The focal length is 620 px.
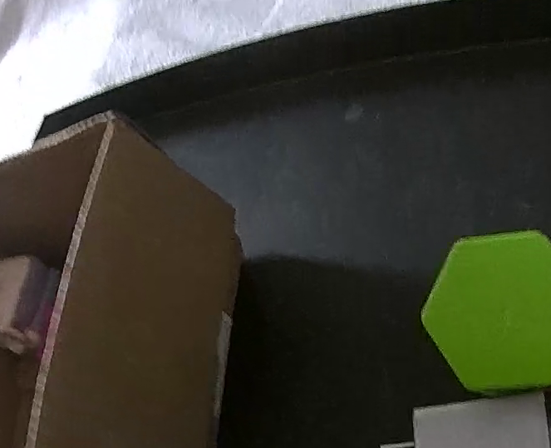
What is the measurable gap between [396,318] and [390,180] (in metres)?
0.07

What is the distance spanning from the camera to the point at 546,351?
0.16 metres

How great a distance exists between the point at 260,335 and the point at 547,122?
0.15 metres

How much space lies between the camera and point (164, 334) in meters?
0.22

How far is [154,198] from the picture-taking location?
0.741 feet

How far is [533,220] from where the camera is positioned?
0.752 feet

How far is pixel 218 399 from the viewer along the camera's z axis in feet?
0.78

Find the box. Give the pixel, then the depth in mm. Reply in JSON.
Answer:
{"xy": [130, 315], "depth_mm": 205}

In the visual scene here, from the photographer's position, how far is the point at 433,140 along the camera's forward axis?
0.27 metres

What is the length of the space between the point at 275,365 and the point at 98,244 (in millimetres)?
95

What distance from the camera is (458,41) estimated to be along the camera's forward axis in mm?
287

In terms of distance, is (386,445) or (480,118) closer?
(386,445)

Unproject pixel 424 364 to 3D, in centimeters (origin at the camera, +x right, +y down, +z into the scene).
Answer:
(5.5, 5.2, 22.1)

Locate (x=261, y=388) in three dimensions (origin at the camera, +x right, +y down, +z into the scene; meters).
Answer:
(-0.007, 0.068, 0.250)

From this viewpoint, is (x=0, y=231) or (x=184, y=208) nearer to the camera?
(x=184, y=208)

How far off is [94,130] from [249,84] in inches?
5.26

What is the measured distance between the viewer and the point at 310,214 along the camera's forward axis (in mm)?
283

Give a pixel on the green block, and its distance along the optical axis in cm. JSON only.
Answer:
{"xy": [506, 319], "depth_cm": 16.8}

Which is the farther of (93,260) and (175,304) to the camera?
(175,304)
